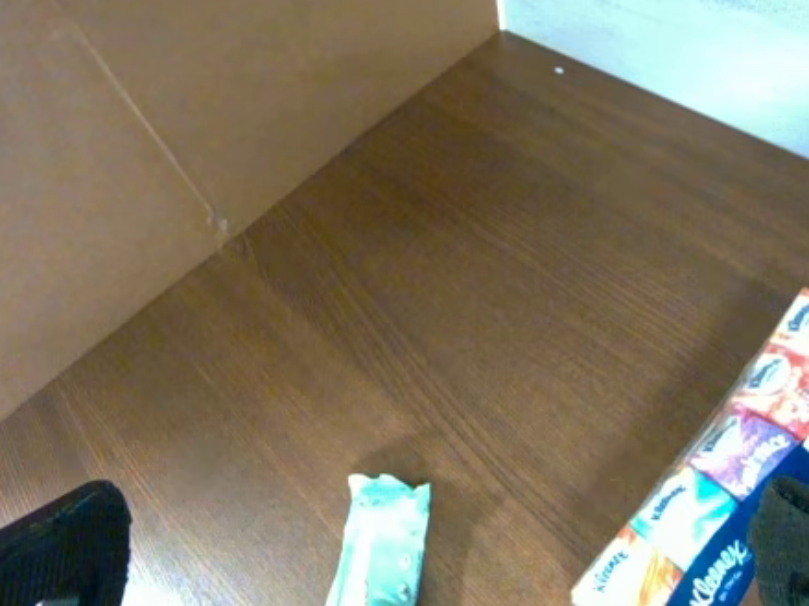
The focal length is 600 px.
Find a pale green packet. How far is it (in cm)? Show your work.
Location: (378, 573)
Endpoints: (341, 551), (421, 564)
Size in the image = √((421 − 341)² + (564 − 551)²) = 81 px
Actual size ≈ 5.4 cm
Depth = focal length × actual size ÷ size in the image = 600 × 5.4 ÷ 81 = 40.0 cm
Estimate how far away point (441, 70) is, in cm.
70.0
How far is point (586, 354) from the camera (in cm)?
48.2
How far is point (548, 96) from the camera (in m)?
0.657
